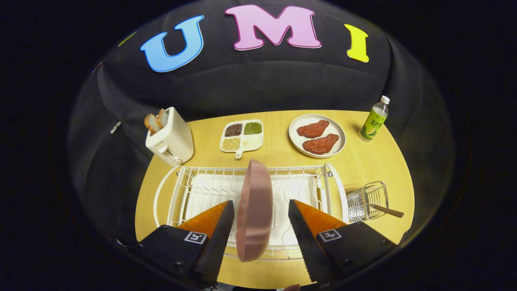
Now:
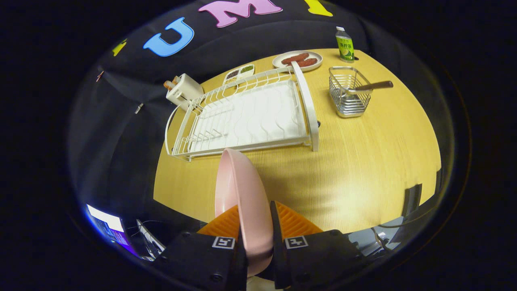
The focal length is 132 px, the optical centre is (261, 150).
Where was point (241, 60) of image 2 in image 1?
[246, 106]
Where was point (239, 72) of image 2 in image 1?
[242, 129]
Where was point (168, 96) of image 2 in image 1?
[148, 145]
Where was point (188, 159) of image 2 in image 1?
hidden
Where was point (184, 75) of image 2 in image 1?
[172, 111]
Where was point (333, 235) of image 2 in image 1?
on the gripper
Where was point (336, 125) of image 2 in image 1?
hidden
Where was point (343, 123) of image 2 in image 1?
hidden
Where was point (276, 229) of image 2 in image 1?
on the gripper
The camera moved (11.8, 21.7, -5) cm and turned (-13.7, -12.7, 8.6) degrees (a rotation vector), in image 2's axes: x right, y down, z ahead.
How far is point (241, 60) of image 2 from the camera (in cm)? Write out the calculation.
In image 1: (246, 106)
Lens distortion: too large to triangulate
Depth ≈ 56.3 cm
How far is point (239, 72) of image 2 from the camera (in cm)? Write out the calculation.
In image 1: (242, 129)
Lens distortion: too large to triangulate
Depth ≈ 51.6 cm
